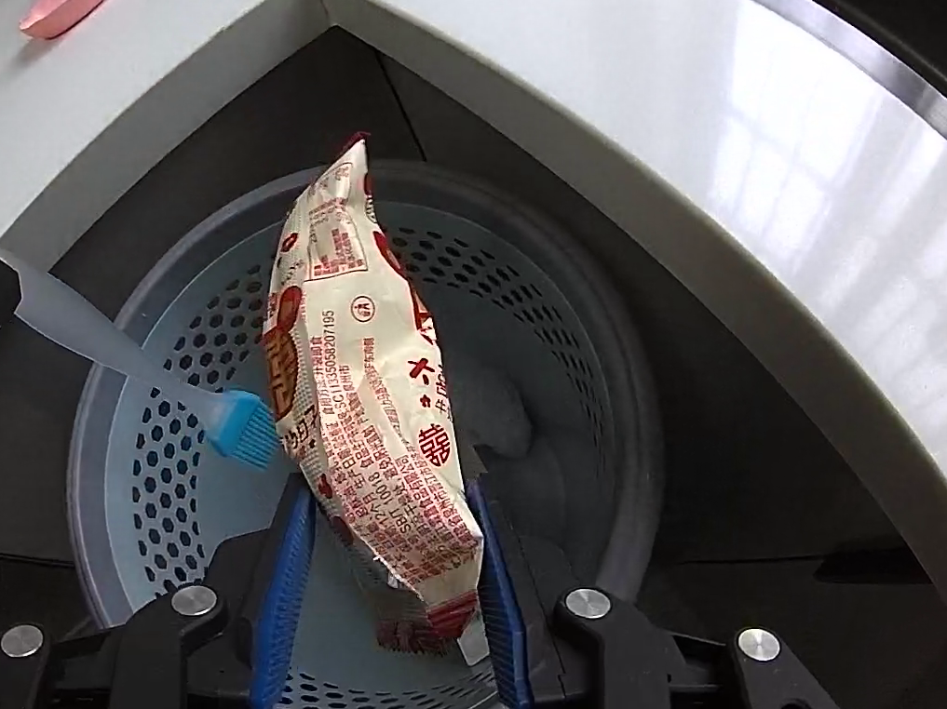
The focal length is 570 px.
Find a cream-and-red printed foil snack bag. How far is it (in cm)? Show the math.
Position in the image: (358, 385)
Endpoints: (278, 431), (448, 393)
Size in the image = √((448 − 278)² + (431 − 393)²) = 174 px
True size ≈ 3.6 cm
Distance = focal length × true size ÷ size in the image = 570 × 3.6 ÷ 174 = 11.8 cm
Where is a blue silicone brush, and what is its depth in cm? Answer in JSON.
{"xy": [58, 318], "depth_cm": 14.9}
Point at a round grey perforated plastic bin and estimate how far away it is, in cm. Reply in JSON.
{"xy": [151, 461], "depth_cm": 29.6}
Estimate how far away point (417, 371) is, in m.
0.114
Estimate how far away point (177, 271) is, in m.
0.273
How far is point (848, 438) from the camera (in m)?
0.114
